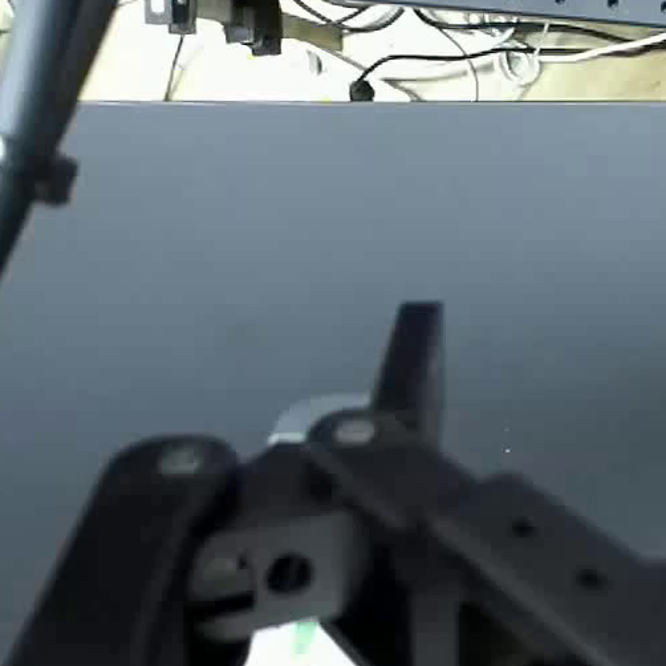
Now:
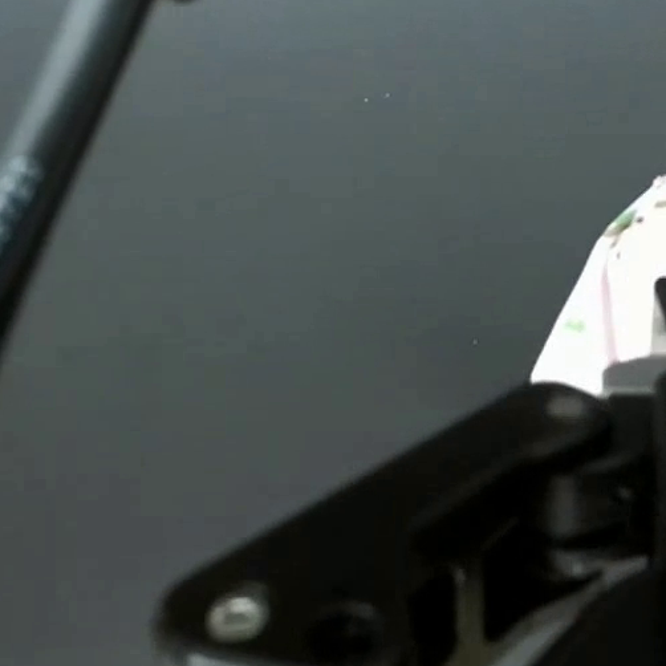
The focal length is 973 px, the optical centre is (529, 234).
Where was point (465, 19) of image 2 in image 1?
[217, 402]
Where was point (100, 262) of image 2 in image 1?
out of view
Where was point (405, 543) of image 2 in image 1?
on the gripper
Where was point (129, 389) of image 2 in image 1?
out of view
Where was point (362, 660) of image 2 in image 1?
on the gripper
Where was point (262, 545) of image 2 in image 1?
on the gripper
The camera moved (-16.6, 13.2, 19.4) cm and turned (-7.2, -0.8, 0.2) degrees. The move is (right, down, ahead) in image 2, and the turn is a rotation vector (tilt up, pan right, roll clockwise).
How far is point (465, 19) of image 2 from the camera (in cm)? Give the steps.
Same point in image 1: (217, 402)
Lens distortion: small
Without the rotation = (217, 402) rotated by (7.2, 0.8, -0.2) degrees = (236, 279)
Shift in y = 279 - 19 = 260 px
Pixels from centre = 279 - 234 = 45 px
Depth = (focal length * move down - pixels from centre * move ahead) / shift = (973 * 13.2 - 45 * 19.4) / 260 = (12843.6 - 873) / 260 = 11970.6 / 260 = 46.0 cm
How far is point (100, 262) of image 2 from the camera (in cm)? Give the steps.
Same point in image 1: out of view, so can't triangulate
Estimated depth: about 53.9 cm
